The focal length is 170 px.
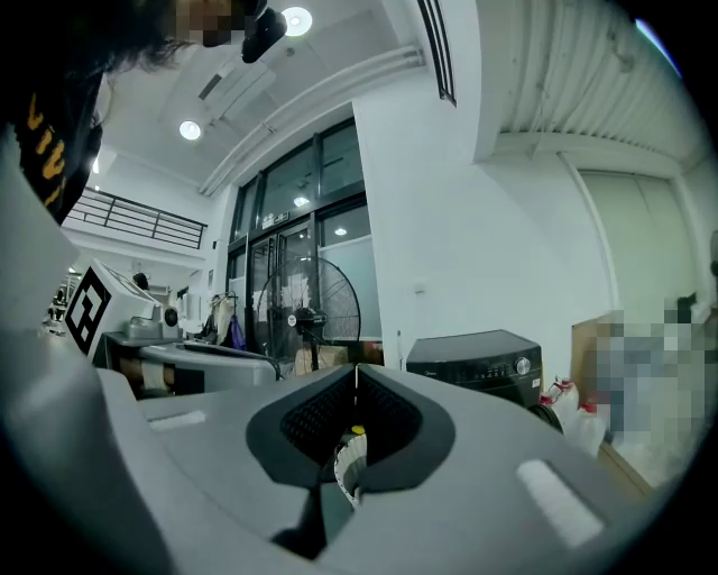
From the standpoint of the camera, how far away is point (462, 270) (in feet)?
4.087

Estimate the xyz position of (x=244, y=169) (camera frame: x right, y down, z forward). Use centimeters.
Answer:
(-263.8, -271.4, 311.9)

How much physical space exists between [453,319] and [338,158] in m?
2.922

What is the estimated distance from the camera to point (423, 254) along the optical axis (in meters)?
1.401

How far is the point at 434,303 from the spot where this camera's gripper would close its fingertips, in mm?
1387

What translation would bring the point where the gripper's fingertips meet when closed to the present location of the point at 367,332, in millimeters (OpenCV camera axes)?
(140, 511, 1795)

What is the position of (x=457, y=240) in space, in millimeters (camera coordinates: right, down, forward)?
(854, -363, 1284)

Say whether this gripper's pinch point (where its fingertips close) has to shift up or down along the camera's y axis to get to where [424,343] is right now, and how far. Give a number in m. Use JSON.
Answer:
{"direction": "down", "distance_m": 0.312}

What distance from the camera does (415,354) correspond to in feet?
2.550

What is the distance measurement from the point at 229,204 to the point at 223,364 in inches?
192.98

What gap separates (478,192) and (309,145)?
3238 millimetres

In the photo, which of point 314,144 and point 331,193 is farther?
point 314,144

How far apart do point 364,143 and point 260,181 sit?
2.750 m

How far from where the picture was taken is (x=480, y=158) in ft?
3.885

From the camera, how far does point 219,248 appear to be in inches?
123.95

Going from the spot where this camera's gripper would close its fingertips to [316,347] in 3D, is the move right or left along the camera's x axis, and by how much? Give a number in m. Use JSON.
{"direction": "left", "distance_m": 0.235}

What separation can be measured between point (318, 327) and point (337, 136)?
3.417 m

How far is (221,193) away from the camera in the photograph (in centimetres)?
358.4

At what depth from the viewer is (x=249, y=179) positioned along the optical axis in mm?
3430

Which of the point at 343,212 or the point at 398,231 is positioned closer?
the point at 398,231

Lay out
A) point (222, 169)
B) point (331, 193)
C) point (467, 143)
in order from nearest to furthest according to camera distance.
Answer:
point (467, 143)
point (331, 193)
point (222, 169)

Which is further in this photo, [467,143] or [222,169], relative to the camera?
[222,169]

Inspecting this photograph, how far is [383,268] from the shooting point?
1.534 metres

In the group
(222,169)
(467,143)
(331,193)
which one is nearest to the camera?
(467,143)

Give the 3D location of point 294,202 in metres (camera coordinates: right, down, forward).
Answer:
(-1.074, -1.423, 2.714)

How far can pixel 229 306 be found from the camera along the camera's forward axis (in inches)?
102.20

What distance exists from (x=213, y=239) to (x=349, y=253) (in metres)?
3.630
